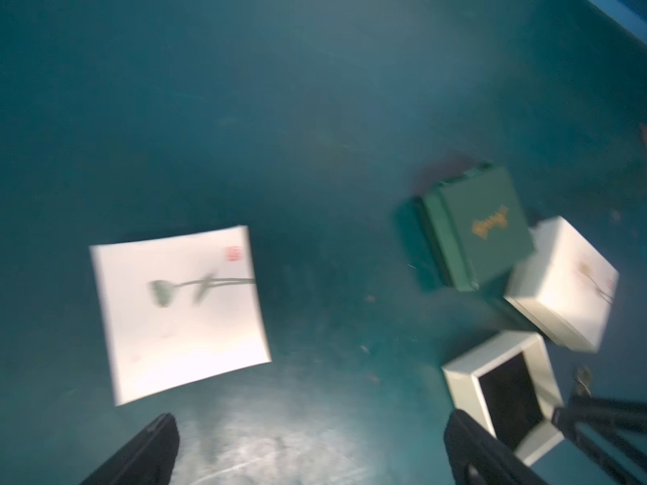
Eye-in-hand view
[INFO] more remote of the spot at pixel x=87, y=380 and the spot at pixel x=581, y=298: the spot at pixel x=581, y=298
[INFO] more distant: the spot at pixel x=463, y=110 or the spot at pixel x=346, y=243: the spot at pixel x=463, y=110
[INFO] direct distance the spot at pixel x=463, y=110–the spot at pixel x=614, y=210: 24.8 cm
